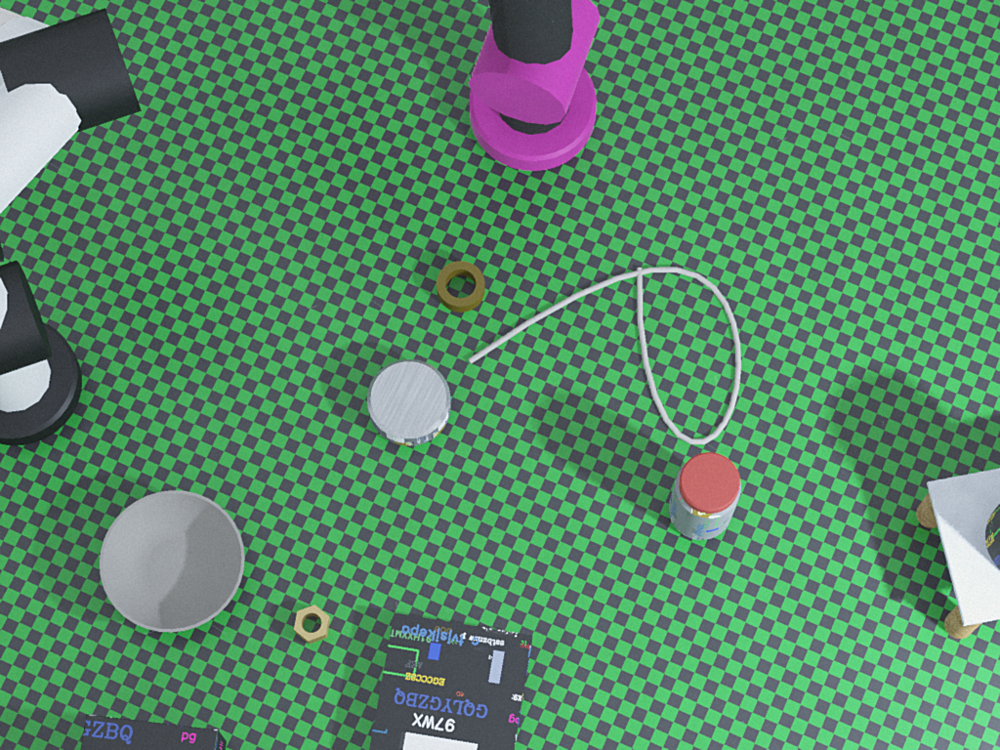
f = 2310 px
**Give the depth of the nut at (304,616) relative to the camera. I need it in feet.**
About 7.6ft

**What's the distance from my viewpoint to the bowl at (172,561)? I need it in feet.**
About 7.7ft

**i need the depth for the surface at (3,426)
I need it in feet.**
About 7.7ft

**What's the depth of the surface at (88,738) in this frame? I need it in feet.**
About 7.2ft

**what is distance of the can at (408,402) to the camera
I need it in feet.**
About 7.7ft

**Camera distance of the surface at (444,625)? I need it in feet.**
About 7.5ft

